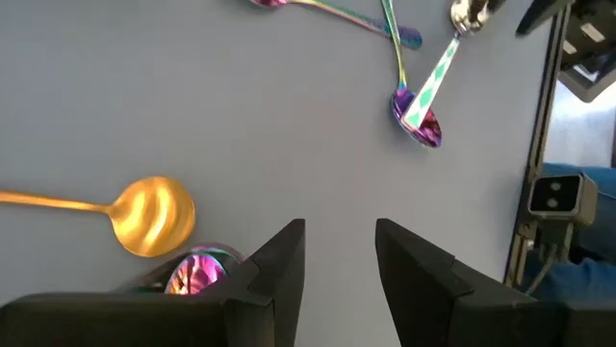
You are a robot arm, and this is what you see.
how far is the gold spoon at [149, 214] in front of gripper along the direction its pointing
[meters] Answer in a sentence.
Answer: To be level with the gold spoon at [149, 214], the gripper must still advance 0.072 m.
teleop check: sideways distance from claw to the gold spoon at [149, 214]? [meters] Answer in a sentence.
Answer: Taken left-right from the claw, the gold spoon at [149, 214] is located 0.108 m left.
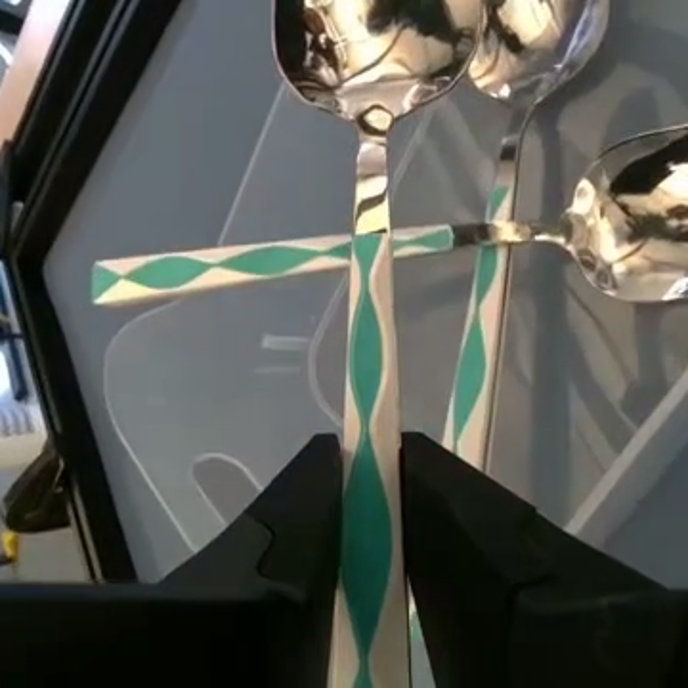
how far is the silver spoon at [373, 77] in front of gripper along the direction its pointing
[meters] Answer in a sentence.
Answer: To be level with the silver spoon at [373, 77], the gripper must still advance 0.035 m.
teleop check: sideways distance from claw to the silver spoon at [373, 77]? [meters] Answer in a sentence.
Answer: Taken left-right from the claw, the silver spoon at [373, 77] is located 0.003 m right.
